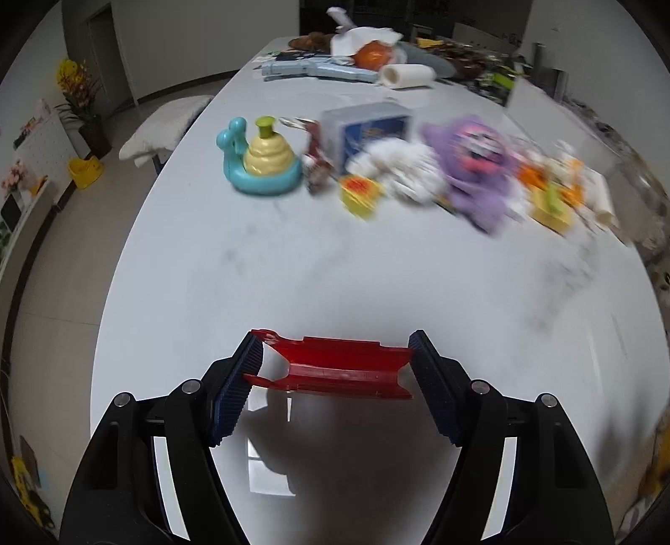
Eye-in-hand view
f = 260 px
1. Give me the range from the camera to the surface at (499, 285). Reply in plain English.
Its depth is about 6.4 in.
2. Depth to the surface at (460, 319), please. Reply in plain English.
Estimated at 5.9 in.
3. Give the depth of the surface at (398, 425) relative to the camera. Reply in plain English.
4.6 in or so.
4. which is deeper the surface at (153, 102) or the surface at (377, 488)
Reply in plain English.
The surface at (153, 102) is further.
